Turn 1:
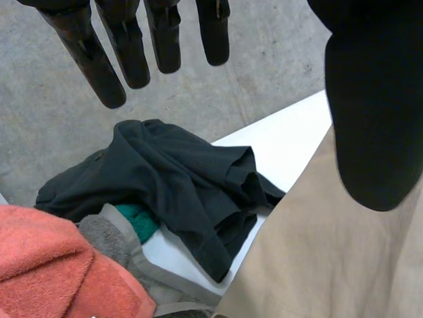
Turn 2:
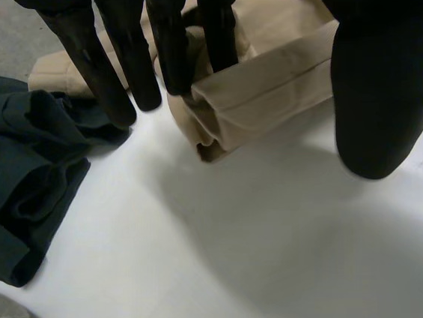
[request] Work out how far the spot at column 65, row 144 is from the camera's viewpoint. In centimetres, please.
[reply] About 25.1 centimeters.
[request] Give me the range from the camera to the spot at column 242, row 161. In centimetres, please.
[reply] It's about 20.5 centimeters away.
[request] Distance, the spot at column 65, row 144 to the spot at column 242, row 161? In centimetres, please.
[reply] roughly 15.3 centimeters
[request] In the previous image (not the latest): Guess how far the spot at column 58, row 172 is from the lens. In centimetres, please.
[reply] The depth is 65.8 centimeters.
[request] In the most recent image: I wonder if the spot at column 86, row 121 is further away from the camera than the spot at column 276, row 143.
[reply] yes
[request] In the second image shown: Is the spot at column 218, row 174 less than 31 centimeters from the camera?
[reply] yes
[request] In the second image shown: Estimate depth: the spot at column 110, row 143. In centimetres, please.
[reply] The spot at column 110, row 143 sits about 25.4 centimeters away.
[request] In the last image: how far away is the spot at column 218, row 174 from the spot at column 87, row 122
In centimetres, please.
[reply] I'd say 12.2 centimeters.
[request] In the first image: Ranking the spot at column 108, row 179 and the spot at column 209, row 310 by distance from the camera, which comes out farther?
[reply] That would be the spot at column 108, row 179.
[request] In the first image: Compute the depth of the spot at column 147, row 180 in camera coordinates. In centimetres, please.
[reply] Its depth is about 38.1 centimeters.
